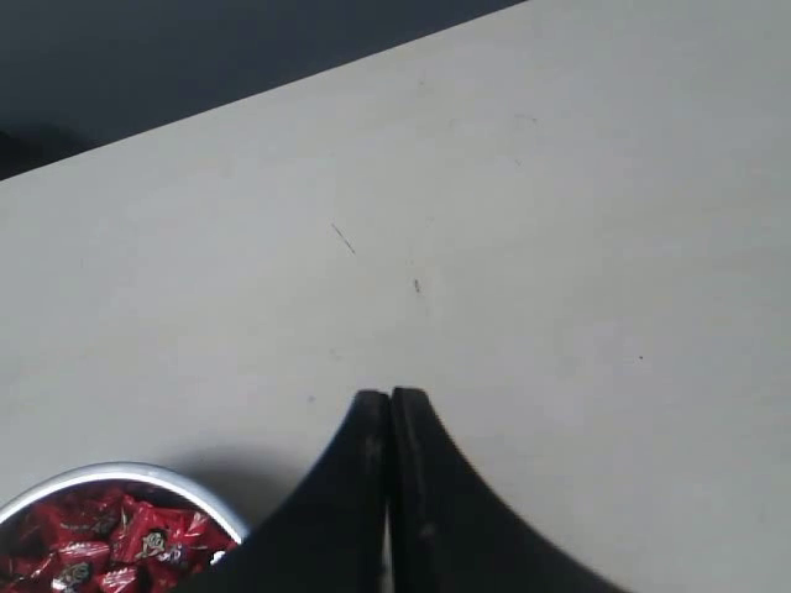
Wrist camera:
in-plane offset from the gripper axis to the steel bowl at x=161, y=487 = 4.2 inches left and 4.9 inches down
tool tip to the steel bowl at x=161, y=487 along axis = 5.3 inches
